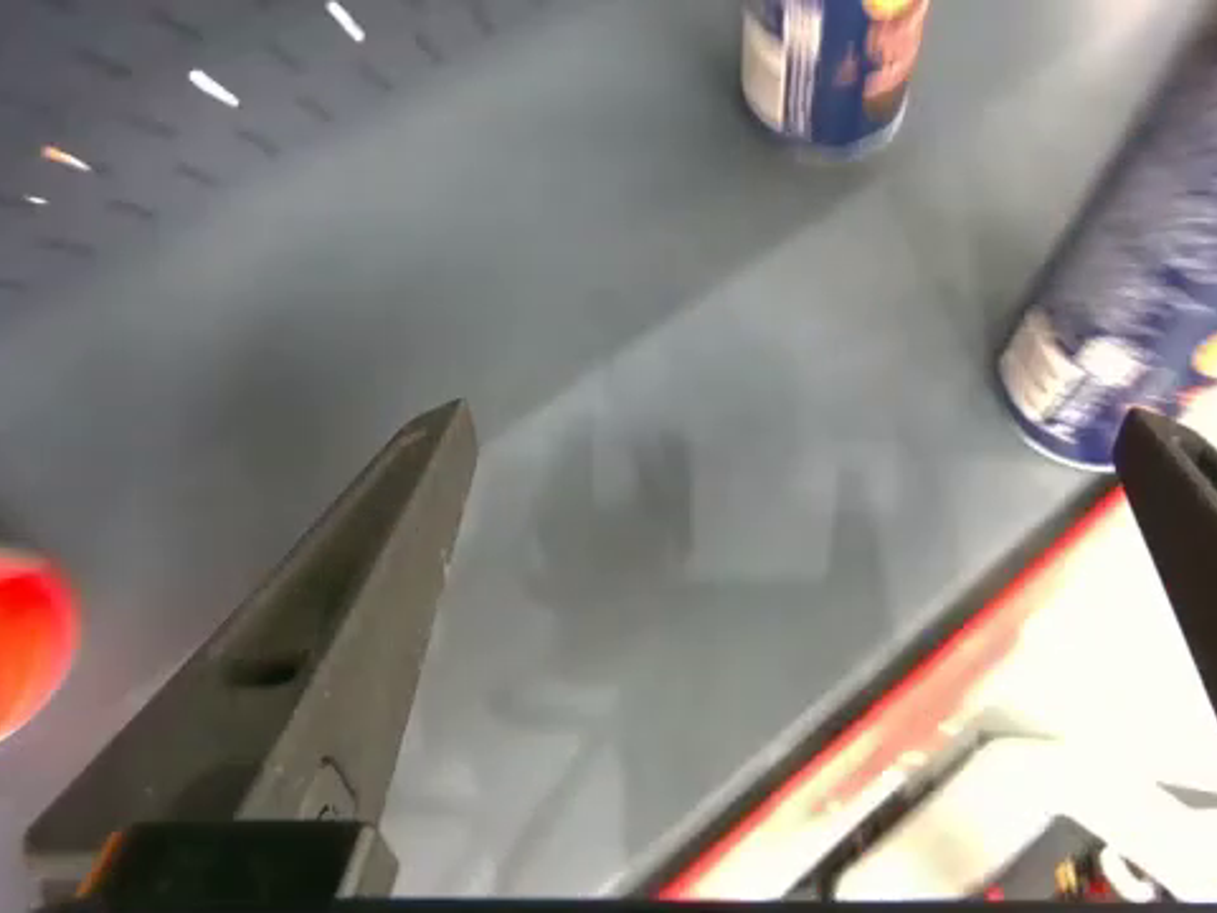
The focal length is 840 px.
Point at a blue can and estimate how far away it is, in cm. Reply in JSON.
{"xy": [827, 49], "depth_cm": 27.9}
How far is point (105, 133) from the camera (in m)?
0.28
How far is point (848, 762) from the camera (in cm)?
25.3
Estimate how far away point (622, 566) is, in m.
0.27
